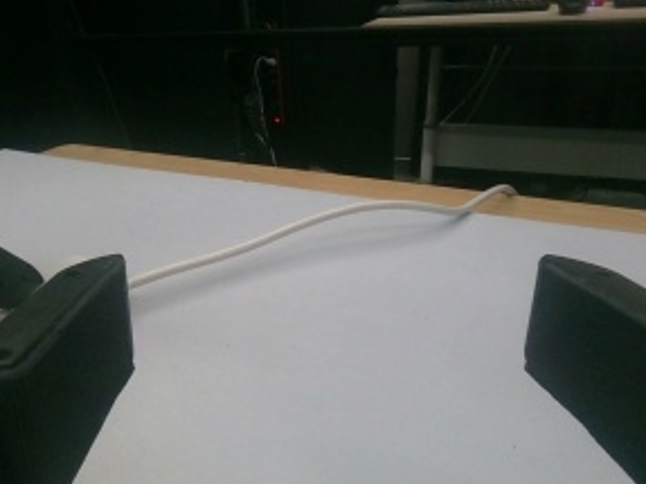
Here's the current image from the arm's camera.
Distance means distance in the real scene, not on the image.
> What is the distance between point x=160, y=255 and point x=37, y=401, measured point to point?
0.330 m
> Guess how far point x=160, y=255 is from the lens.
0.376 m
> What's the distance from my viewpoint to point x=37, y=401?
0.059 m
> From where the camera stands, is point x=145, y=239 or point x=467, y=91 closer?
point x=145, y=239
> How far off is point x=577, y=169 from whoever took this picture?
1.705 m
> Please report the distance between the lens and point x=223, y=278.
0.345 m
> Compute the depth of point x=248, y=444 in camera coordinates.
0.217 m
